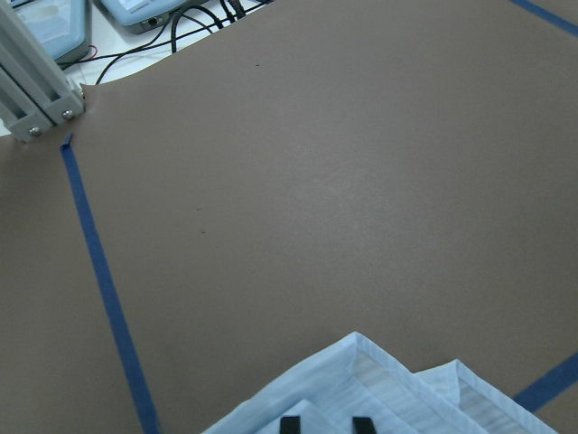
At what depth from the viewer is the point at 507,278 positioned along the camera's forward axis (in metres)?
0.232

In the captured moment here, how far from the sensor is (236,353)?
0.786 feet

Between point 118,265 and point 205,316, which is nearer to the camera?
point 205,316

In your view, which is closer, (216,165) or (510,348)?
(510,348)

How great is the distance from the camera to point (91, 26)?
2.253ft

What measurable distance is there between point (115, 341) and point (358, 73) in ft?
0.891

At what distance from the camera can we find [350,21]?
15.29 inches

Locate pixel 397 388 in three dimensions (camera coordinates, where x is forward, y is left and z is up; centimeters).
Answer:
(20.7, -5.3, -8.6)

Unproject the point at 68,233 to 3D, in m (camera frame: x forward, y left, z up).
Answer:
(0.316, 0.168, -0.014)

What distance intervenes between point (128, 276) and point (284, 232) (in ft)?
0.361

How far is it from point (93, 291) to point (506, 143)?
0.972 ft

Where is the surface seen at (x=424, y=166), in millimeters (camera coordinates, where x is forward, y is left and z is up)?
(285, -91, 33)

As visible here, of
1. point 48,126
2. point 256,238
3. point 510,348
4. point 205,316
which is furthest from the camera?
point 48,126

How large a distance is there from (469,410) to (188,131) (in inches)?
11.07

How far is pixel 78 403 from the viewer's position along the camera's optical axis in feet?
0.797

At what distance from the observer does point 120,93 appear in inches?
15.66

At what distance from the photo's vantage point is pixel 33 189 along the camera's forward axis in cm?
35.1

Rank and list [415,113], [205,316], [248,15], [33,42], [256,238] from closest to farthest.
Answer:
[205,316], [256,238], [415,113], [33,42], [248,15]

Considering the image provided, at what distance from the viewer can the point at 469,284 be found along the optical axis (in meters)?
0.234

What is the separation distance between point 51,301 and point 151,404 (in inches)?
4.34

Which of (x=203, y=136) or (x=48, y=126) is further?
(x=48, y=126)

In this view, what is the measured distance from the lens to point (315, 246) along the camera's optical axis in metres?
0.268

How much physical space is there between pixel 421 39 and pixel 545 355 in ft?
0.870
